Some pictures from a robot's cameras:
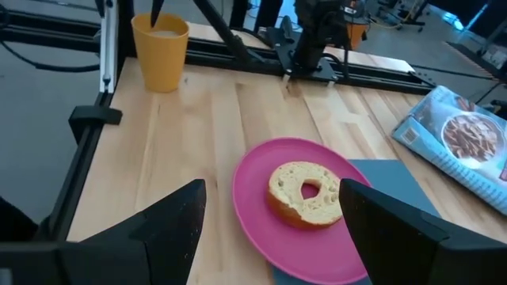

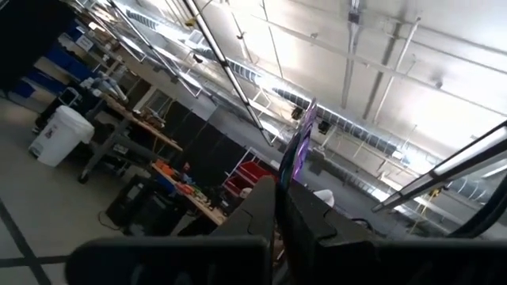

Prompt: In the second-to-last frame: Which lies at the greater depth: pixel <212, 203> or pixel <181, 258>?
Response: It would be pixel <212, 203>.

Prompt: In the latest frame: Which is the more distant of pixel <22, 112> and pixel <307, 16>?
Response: Pixel <22, 112>.

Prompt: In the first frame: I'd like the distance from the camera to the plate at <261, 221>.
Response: Its depth is about 29.2 centimeters.

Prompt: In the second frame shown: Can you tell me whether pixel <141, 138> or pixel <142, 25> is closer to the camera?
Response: Pixel <141, 138>, by the look of it.

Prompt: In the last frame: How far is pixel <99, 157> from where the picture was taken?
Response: 324.7 centimeters or so.

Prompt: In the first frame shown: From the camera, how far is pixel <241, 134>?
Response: About 39.9 centimeters from the camera.

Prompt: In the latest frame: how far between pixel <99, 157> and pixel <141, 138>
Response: approx 63.8 centimeters

